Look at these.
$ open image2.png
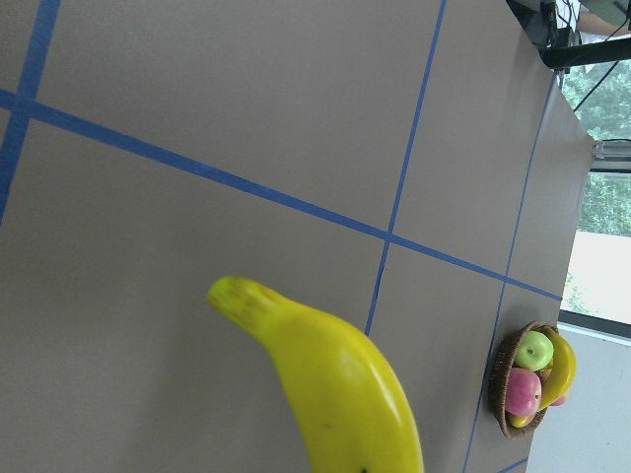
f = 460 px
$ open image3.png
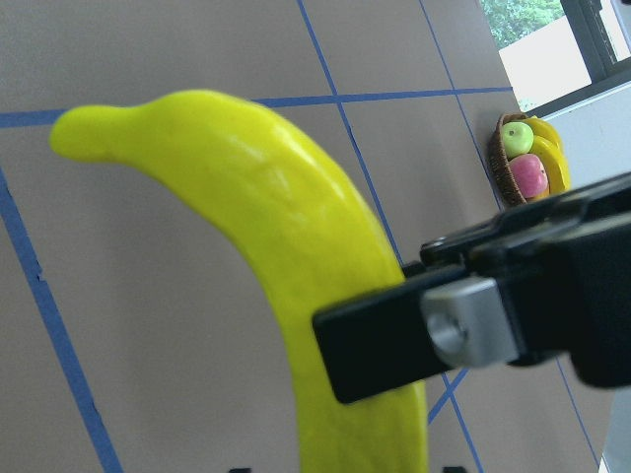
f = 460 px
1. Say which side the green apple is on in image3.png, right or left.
Right.
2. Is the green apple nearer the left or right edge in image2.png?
Right.
